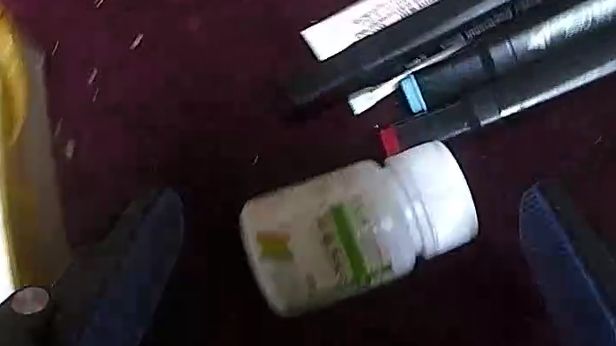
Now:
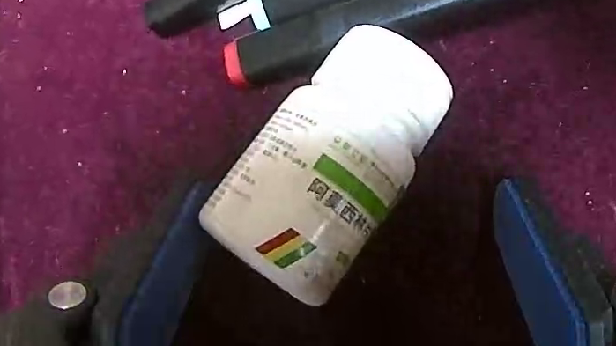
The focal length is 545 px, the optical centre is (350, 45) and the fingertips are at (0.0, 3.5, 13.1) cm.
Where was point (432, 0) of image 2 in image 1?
[562, 84]
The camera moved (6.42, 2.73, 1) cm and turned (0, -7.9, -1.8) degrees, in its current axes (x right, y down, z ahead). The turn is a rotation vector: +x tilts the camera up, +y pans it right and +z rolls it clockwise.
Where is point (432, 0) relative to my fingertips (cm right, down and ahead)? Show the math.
Same point in image 1: (562, 84)
Lens distortion: small
Corrected for the turn = (562, 84) rotated by (0, 7.9, 1.8) degrees = (653, 95)
Parallax in x = 653 - 432 = 221 px
Pixels from centre = 653 - 350 = 303 px
Depth = (focal length * move right - pixels from centre * move ahead) / parallax = (545 * 6.42 - 303 * 1) / 221 = (3498.9 - 303) / 221 = 3195.9 / 221 = 14.5 cm
Right of the camera = (x - centre x) * depth / focal length = (432 - 350) * 14.5 / 545 = 2.2 cm
Down from the camera = (y - centre y) * depth / focal length = (0 - 45) * 14.5 / 545 = -1.2 cm
From the fingertips = (right, down, depth) - fingertips = (2.2, -1.2, 14.5) - (0.0, 3.5, 13.1) = (2.2, -4.7, 1.4) cm
If I closed now, would that point be between the fingertips? no
